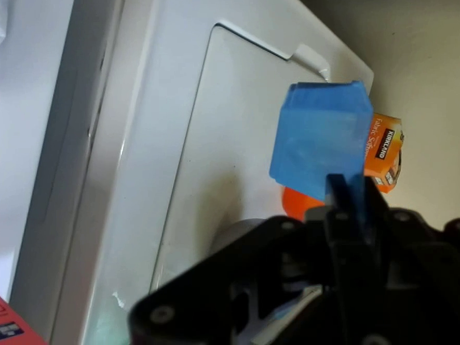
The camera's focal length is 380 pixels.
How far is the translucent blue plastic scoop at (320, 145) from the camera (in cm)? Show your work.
Actual size ~ 5.4 cm
Edge pixels: (311, 197), (331, 83)
Size in the image = sqrt((331 - 311)**2 + (197 - 83)**2) = 116 px
Depth = focal length * actual size / size in the image = 380 * 5.4 / 116 = 17.7 cm
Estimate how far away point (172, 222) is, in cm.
42.6
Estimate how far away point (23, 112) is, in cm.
25.8
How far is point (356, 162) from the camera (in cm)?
17.2
